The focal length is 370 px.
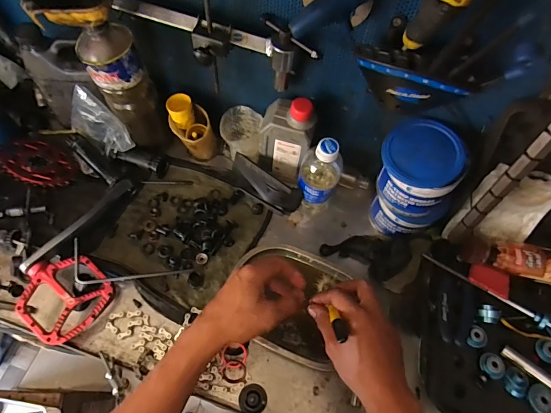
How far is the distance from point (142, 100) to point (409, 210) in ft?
1.42

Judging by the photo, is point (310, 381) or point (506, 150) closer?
point (506, 150)

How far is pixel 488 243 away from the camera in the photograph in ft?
1.73

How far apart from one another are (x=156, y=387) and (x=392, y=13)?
462 millimetres

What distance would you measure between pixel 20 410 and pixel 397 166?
3.331ft

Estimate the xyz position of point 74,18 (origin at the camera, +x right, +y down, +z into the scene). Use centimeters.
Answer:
(-21.9, -20.5, 40.8)

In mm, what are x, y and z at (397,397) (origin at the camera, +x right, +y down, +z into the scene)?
(124, 195, 381)

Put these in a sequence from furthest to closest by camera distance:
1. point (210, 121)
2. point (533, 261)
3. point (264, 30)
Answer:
point (210, 121)
point (533, 261)
point (264, 30)

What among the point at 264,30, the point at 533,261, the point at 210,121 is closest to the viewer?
the point at 264,30

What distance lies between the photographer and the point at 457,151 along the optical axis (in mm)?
480

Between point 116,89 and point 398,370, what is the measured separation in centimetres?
50.5

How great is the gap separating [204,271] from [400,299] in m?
0.31

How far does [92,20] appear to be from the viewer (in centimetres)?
41.3

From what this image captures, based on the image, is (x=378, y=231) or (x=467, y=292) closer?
(x=467, y=292)

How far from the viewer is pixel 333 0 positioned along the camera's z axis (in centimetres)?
36.3

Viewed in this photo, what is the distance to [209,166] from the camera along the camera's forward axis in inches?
26.30

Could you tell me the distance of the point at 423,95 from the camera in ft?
1.42

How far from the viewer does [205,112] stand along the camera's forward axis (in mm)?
616

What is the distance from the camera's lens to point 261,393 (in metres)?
0.52

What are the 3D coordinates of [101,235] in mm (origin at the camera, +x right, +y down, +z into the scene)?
(-281, 46, 605)

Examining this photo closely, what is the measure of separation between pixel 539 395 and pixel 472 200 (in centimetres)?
25.8

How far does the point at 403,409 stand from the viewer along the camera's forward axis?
376mm

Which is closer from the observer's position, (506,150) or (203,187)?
(506,150)
